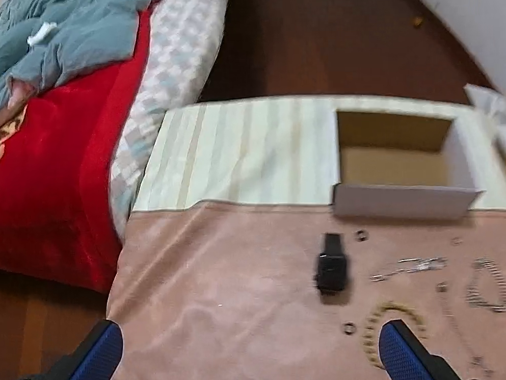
1. How much jaw opening does the black watch require, in mm?
33 mm
2. How far would I have to move to get from the black watch near (x=331, y=267) to the pink cloth near (x=247, y=344) in a straight line, in mm?
124 mm
3. Could you check which is nearer to the camera, the empty box or the pink cloth?
the pink cloth
